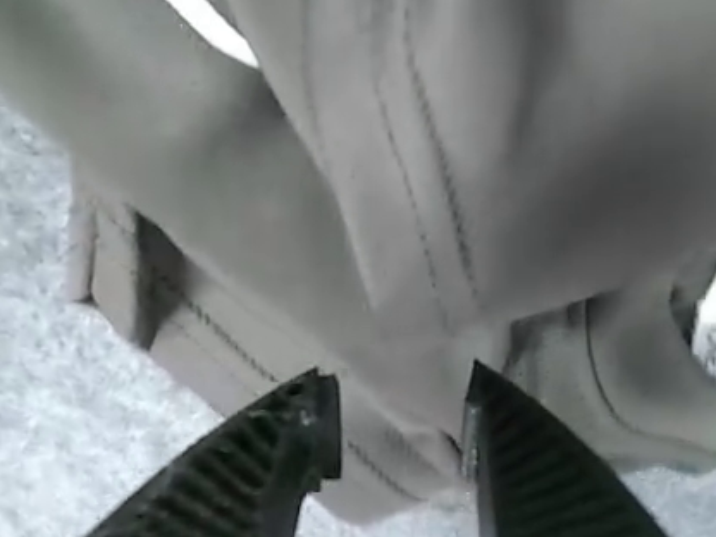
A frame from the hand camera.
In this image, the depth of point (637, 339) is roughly 15.1 cm.
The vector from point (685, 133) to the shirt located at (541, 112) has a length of 2.4 cm.
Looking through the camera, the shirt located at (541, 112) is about 12.8 cm away.
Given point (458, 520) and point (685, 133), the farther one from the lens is point (458, 520).
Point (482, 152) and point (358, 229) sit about 2.7 cm from each other.
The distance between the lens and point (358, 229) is 14.3 cm.
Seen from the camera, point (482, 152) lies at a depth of 13.1 cm.
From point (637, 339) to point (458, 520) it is 8.3 cm.
